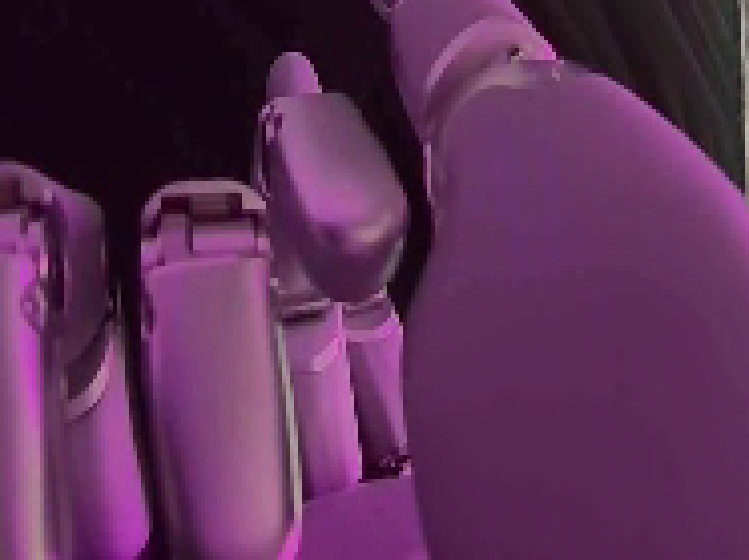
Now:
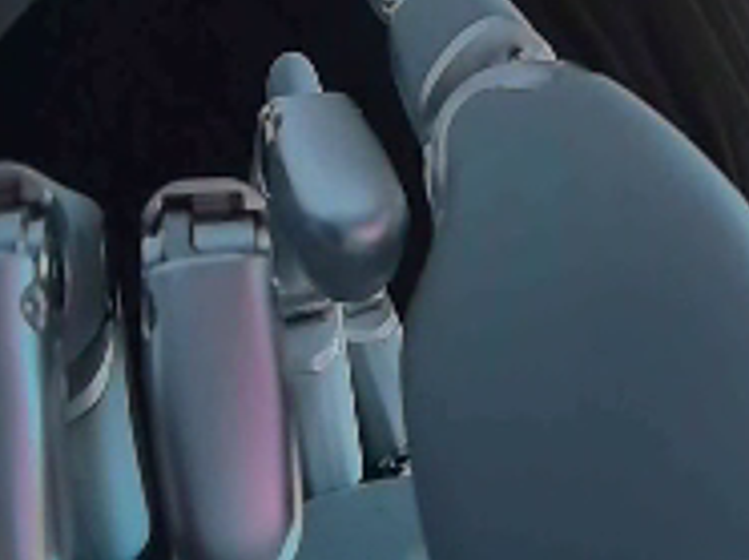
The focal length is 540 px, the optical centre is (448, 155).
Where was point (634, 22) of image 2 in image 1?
out of view
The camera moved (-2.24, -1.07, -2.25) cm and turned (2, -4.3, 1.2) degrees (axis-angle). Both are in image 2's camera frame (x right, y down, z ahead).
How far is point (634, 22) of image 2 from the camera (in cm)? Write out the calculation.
Match in image 1: out of view, so can't triangulate
Depth by eye ≈ 127.8 cm
